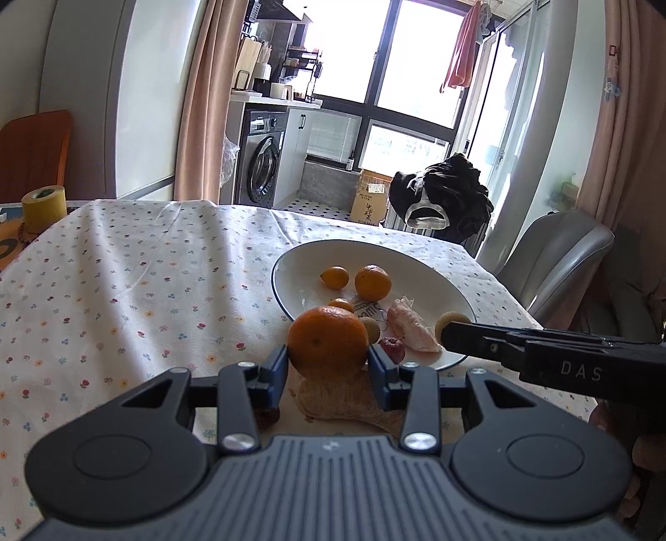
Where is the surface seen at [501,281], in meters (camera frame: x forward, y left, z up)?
(1.204, -0.749, -0.017)

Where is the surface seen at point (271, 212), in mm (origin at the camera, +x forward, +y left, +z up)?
(510, 99, 111)

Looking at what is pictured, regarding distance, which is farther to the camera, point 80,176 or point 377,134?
point 377,134

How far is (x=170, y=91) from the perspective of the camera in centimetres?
84.0

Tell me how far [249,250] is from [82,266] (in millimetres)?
213

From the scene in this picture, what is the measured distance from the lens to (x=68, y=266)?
262 millimetres

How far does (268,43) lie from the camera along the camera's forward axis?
214.8 cm

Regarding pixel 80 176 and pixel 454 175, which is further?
pixel 454 175

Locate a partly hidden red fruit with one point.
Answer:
(392, 348)

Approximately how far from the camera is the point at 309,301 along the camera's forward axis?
30.9 cm

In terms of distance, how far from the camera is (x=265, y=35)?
84.24 inches

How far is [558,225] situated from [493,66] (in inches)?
57.86

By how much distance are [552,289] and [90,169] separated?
152.1 cm

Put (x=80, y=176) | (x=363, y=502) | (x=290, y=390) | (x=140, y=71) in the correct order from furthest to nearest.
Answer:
1. (x=80, y=176)
2. (x=140, y=71)
3. (x=290, y=390)
4. (x=363, y=502)

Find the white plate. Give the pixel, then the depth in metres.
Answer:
(300, 266), 0.326 metres

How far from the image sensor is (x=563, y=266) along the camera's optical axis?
0.811 m

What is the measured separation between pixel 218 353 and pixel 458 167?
1249 millimetres

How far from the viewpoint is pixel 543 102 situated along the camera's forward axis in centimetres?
90.5

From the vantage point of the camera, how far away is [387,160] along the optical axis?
272.1 centimetres

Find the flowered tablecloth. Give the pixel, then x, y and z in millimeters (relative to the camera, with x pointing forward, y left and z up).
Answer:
(145, 283), at (281, 191, -6)

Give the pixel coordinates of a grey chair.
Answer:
(553, 258)
